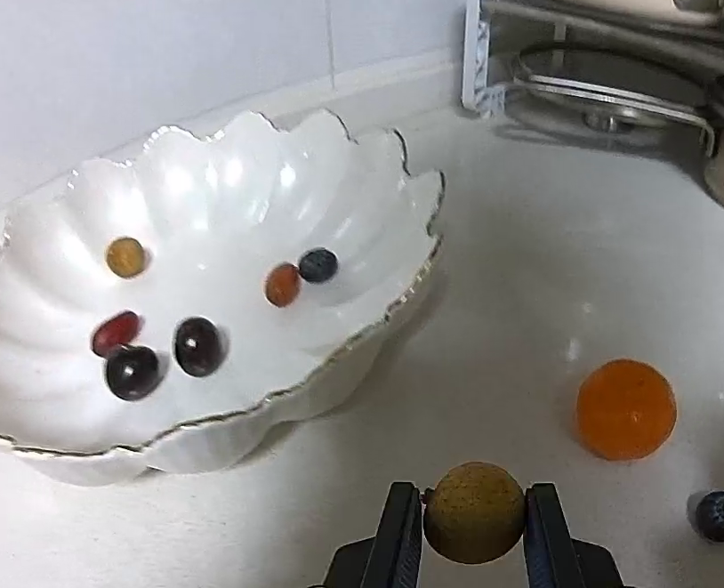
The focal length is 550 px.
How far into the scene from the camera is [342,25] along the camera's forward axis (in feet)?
1.452

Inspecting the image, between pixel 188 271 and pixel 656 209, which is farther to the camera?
pixel 656 209

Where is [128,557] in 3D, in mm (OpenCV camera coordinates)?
(-105, 106, 200)

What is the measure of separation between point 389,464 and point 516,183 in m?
0.263

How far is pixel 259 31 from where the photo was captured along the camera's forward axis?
0.404 metres

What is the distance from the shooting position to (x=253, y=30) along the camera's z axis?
401mm

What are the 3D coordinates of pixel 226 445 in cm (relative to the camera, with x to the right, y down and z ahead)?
(-5.0, 5.2, 18.5)

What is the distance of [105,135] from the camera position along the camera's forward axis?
375mm

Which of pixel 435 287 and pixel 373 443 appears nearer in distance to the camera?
pixel 373 443

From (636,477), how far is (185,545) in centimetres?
19.5

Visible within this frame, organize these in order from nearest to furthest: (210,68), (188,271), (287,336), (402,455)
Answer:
1. (402,455)
2. (287,336)
3. (188,271)
4. (210,68)

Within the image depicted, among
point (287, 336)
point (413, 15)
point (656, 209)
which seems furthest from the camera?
point (413, 15)

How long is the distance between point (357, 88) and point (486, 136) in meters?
0.126

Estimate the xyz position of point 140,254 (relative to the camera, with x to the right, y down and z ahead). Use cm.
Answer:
(-14.5, -2.8, 33.7)

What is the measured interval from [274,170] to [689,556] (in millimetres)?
329

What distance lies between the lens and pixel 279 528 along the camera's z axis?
0.676 feet

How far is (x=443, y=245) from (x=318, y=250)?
3.28 inches

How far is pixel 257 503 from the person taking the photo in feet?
0.709

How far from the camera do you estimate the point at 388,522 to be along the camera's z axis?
9.8 cm

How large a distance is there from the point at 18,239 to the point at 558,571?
0.353 meters

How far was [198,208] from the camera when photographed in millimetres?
369

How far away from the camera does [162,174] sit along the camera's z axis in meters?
0.367

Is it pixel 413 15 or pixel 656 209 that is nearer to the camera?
pixel 656 209
